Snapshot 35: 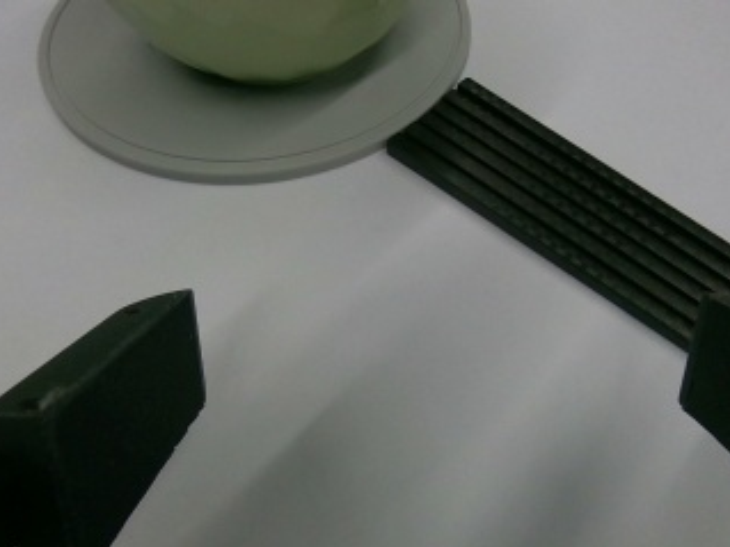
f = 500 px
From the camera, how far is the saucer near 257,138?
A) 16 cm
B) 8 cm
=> A
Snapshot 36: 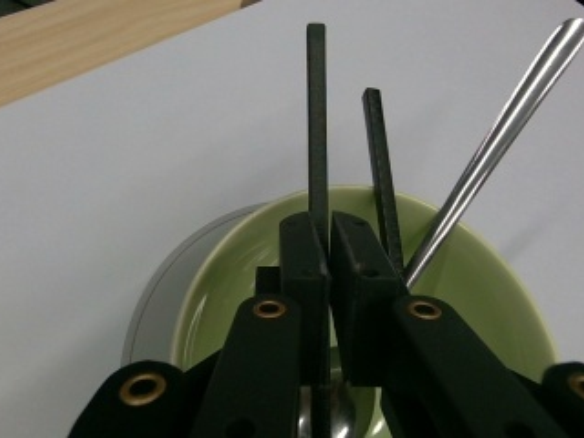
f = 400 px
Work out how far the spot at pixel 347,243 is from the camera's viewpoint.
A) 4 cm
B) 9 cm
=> B
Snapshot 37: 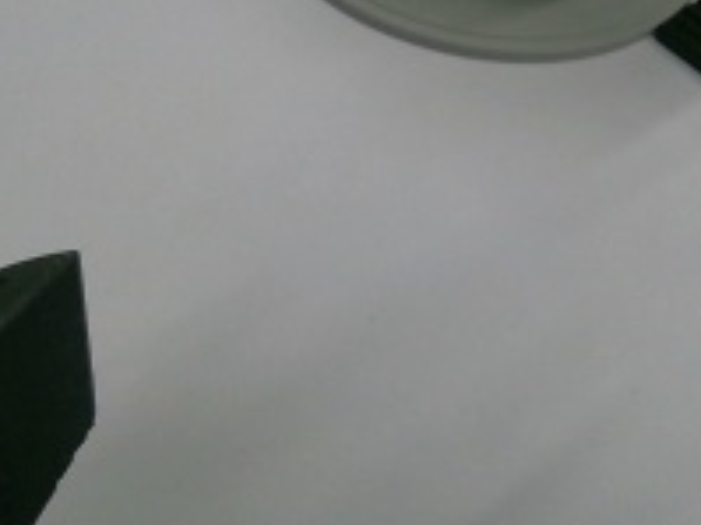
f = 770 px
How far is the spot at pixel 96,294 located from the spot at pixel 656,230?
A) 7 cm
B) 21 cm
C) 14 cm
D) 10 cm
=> C
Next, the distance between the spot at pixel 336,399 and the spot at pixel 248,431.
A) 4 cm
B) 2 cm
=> B
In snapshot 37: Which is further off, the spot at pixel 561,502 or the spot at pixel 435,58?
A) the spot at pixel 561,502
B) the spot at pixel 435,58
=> B
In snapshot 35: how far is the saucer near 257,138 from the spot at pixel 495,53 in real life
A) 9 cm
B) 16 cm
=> A
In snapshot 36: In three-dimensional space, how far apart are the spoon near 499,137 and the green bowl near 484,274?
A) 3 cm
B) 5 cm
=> B
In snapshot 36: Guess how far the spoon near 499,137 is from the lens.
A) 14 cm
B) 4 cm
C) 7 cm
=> A
